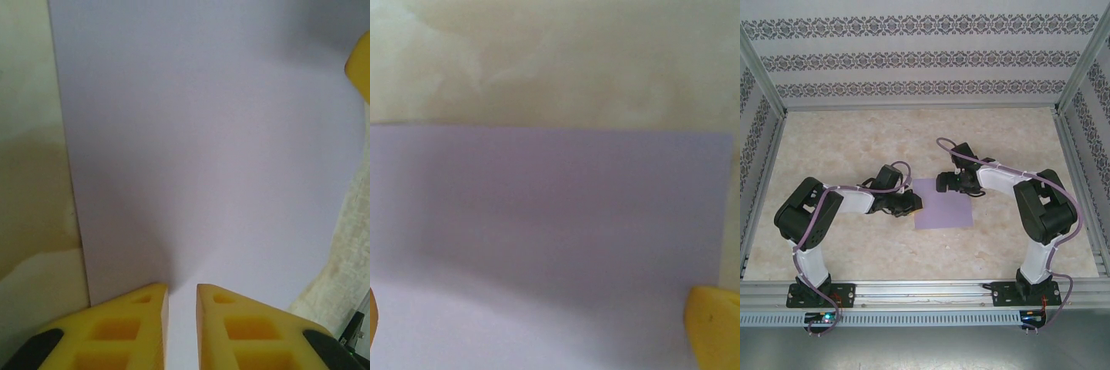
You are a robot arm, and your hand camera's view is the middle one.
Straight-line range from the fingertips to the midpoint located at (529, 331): 1.7 cm.
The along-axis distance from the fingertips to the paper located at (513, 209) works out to 1.9 cm.
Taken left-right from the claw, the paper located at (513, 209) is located 0.5 cm to the left.
